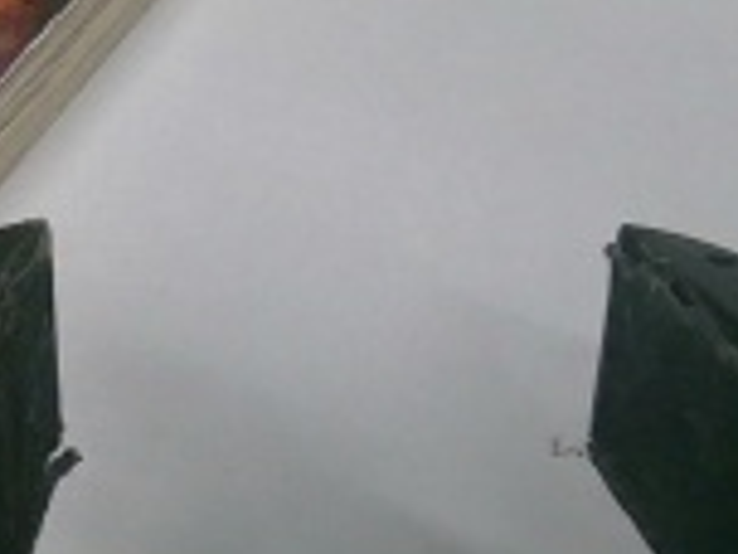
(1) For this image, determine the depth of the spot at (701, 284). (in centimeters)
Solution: 9.0 centimeters
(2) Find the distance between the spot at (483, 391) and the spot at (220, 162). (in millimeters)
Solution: 55 millimeters
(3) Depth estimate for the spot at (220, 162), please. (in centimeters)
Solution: 16.2 centimeters
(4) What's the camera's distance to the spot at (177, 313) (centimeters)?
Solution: 14.4 centimeters
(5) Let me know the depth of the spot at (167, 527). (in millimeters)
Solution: 125 millimeters
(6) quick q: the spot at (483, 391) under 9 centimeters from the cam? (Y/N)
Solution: N
